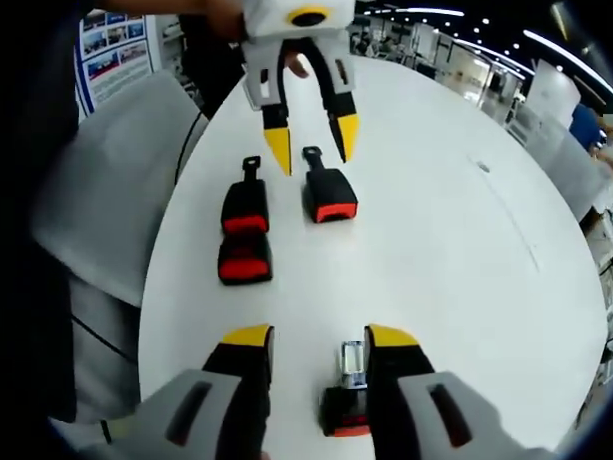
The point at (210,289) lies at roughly 19.3 cm from the camera.
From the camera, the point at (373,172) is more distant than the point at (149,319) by 13.1 cm.
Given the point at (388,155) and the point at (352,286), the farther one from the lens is the point at (388,155).
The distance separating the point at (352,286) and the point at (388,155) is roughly 24.5 cm.
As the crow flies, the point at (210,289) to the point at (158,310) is 7.0 cm.
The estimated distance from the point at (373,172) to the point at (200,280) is 27.3 cm.
